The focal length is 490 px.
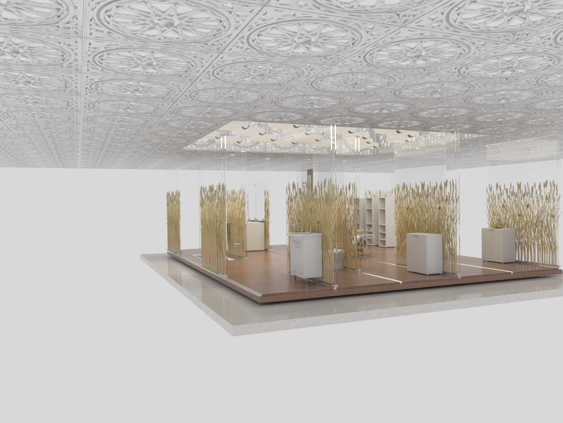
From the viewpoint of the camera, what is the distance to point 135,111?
7.61m

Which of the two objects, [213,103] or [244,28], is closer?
[244,28]

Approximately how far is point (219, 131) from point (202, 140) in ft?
1.87

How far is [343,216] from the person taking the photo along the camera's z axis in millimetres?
9773

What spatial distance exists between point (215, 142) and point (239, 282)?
272cm

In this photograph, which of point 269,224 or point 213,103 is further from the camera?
point 269,224

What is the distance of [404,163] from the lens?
9.92 metres

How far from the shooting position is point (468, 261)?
10782 millimetres

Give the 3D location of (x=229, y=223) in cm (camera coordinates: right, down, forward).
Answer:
(-135, 31, 1268)

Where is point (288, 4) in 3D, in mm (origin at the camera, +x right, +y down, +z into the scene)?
(55, -1537, 3629)

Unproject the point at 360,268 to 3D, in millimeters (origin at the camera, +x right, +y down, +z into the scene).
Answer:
(1604, 1149, 9843)

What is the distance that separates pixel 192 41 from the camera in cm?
438

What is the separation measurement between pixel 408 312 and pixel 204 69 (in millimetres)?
4341

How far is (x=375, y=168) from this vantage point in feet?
50.4

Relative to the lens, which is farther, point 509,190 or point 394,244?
point 394,244

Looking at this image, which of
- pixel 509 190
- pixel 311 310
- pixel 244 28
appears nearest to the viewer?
pixel 244 28

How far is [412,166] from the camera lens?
31.9 ft

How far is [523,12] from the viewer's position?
3.85 meters

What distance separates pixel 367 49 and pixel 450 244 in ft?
16.8

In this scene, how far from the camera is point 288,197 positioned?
9175 mm

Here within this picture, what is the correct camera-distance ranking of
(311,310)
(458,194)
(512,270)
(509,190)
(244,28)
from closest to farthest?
(244,28) → (311,310) → (458,194) → (512,270) → (509,190)

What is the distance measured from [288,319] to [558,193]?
654 centimetres

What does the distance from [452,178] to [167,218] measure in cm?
842
